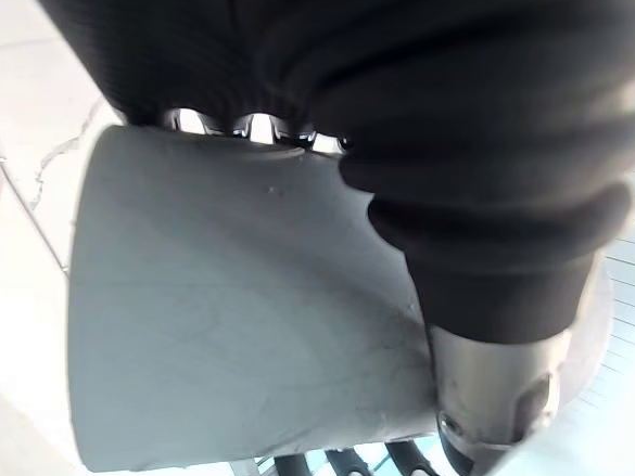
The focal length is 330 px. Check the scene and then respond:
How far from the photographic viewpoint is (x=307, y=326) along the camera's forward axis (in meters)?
0.077

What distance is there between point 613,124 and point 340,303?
0.058 m

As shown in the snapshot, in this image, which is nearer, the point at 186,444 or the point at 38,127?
the point at 186,444

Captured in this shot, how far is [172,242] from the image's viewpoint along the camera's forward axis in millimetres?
72

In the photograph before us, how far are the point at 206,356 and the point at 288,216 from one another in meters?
0.037

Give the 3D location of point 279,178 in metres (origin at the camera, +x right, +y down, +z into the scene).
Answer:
(-0.010, -0.015, 0.083)

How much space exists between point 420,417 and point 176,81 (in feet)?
0.337

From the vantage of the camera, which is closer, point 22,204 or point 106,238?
point 106,238

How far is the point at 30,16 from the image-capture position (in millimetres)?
495

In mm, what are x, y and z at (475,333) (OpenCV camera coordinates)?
(31, 19, 64)

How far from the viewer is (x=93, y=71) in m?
0.073

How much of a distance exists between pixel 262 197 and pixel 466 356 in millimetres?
58

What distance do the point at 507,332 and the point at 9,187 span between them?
0.733m

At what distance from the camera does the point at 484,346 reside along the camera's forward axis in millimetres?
64

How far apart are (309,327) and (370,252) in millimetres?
24

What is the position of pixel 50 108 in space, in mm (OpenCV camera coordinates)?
(-438, -212, 546)

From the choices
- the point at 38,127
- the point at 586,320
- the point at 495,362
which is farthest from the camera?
the point at 38,127

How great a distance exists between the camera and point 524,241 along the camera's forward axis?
51 mm

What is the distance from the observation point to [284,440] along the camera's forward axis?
8.1cm

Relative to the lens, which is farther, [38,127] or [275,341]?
[38,127]

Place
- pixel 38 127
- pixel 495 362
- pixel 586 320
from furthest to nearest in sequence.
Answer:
1. pixel 38 127
2. pixel 586 320
3. pixel 495 362

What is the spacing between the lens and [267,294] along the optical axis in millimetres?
74

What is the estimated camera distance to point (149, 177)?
0.075m
